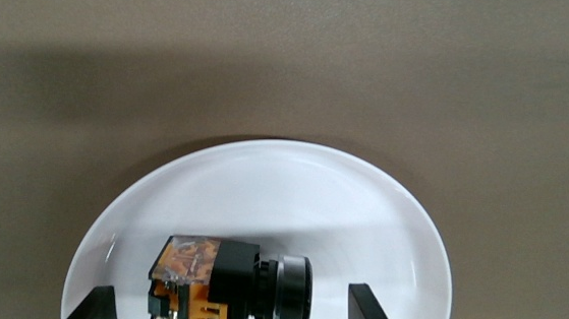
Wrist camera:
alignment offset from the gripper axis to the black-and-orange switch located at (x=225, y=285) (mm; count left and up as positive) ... [2, 6]
